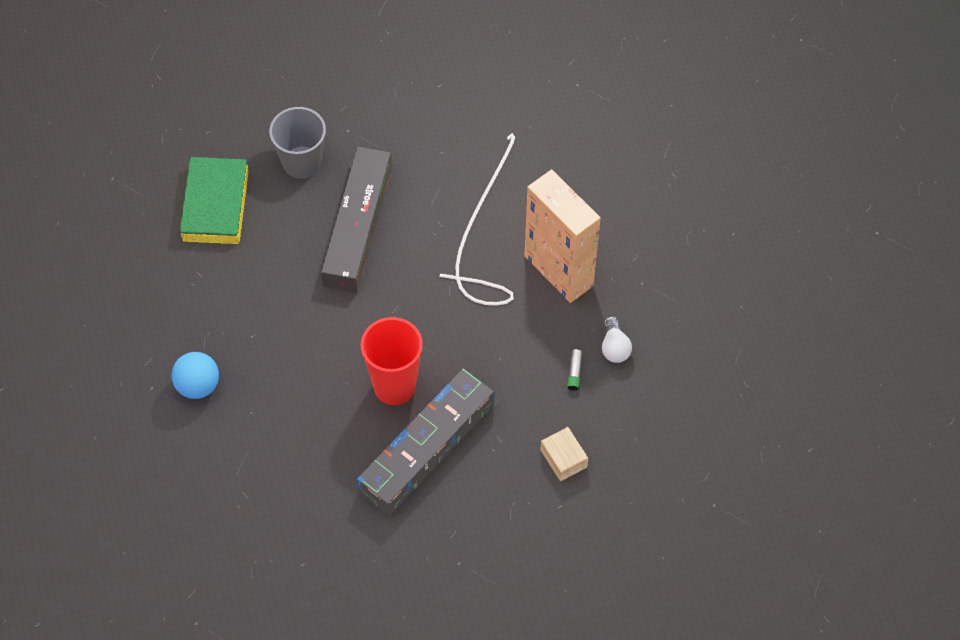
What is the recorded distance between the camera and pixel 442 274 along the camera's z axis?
2.574 m

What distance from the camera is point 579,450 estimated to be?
243.2 cm

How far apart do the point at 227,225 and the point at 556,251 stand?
0.422 m

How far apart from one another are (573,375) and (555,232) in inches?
7.01

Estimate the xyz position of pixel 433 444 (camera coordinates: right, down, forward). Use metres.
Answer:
(-0.055, 0.148, 2.426)

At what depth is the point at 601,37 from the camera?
9.037ft

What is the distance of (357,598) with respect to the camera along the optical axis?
237.3cm

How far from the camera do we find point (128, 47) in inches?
108.04

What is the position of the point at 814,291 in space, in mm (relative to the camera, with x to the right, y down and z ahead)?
(420, -36, 2569)

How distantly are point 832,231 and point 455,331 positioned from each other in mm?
502

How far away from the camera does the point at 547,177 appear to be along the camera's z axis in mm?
2452

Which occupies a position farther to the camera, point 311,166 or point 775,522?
point 311,166

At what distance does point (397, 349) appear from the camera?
8.115 feet

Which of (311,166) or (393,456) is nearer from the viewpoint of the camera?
(393,456)

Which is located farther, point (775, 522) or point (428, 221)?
point (428, 221)

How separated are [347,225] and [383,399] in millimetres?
237

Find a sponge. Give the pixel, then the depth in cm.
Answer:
[214,200], 259.9 cm

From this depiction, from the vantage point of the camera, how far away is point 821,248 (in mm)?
2599
